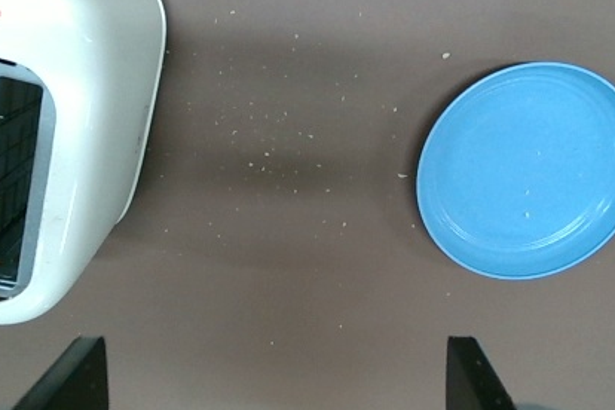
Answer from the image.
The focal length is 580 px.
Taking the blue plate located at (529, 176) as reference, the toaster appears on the left side in the photo.
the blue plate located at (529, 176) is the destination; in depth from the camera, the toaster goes farther
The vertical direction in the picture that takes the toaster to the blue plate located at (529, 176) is down.
